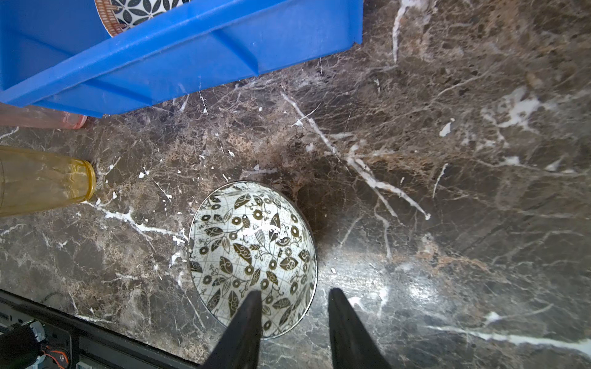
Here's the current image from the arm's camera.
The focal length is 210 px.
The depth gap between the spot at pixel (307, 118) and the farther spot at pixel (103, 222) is 10.8 centimetres.
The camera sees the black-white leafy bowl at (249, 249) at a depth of 21.7 centimetres.
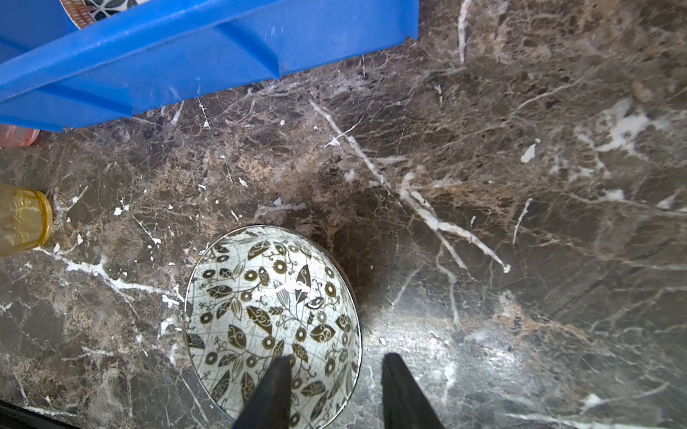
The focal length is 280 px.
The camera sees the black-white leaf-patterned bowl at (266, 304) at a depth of 21.8 centimetres.
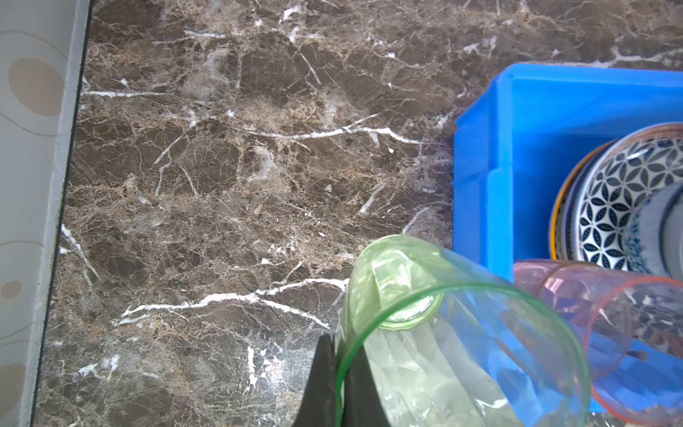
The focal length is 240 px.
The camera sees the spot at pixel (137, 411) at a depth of 26.0 centimetres.
